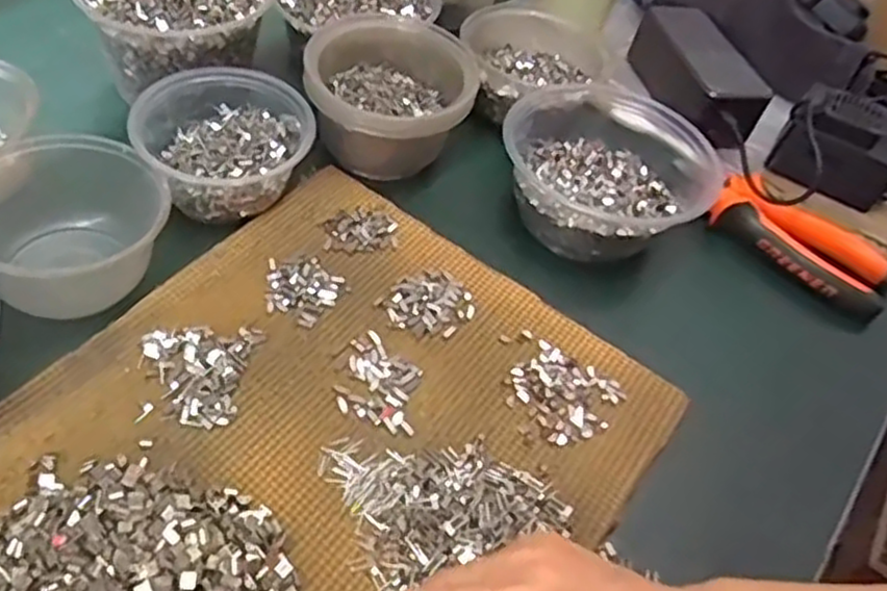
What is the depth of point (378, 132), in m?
0.484
